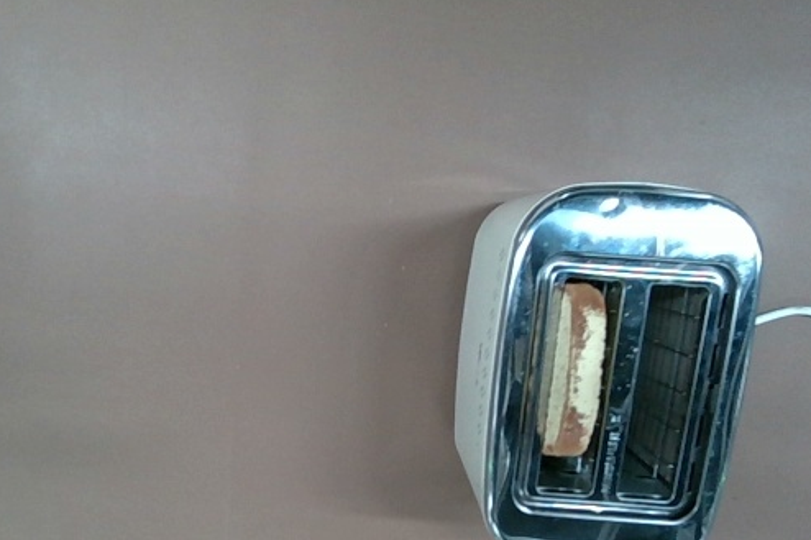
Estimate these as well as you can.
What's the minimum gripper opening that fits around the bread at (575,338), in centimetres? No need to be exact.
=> The bread at (575,338): about 4 centimetres.
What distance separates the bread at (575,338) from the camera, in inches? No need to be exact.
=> 14 inches, roughly.
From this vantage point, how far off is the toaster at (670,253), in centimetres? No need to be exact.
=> 37 centimetres, roughly.
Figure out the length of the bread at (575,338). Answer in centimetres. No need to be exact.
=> close to 11 centimetres
